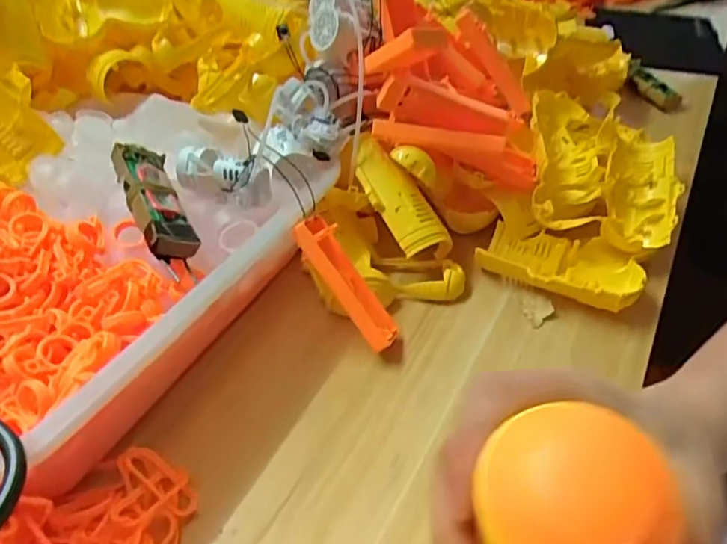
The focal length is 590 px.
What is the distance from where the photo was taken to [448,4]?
2.008ft

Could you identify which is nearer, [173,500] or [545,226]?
[173,500]

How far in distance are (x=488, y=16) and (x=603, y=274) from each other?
291 mm

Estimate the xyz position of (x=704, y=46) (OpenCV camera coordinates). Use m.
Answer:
(0.506, -0.335, 0.878)

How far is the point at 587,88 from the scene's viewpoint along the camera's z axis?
68.0 cm

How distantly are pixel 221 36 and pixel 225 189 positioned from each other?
0.285 m

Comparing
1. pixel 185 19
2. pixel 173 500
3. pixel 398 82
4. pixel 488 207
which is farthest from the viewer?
pixel 185 19

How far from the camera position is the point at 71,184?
0.444 metres

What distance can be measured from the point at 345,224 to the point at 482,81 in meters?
0.193

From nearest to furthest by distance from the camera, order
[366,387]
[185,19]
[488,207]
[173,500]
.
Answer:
[173,500]
[366,387]
[488,207]
[185,19]

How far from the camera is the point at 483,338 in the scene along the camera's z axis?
461 mm

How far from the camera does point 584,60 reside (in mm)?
670

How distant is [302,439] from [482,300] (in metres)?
0.193

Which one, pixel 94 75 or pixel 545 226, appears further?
pixel 94 75

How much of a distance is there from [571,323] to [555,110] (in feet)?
0.802

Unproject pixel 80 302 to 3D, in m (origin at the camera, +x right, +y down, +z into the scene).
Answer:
(-0.175, 0.019, 0.365)

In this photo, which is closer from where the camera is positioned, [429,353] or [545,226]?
[429,353]

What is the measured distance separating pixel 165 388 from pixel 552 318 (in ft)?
1.004

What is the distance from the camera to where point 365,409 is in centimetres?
40.8

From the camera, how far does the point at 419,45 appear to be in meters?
0.431

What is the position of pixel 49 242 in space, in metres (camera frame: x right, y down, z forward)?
(-0.206, -0.019, 0.388)

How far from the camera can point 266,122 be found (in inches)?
19.99

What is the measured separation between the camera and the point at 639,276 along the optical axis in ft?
1.549
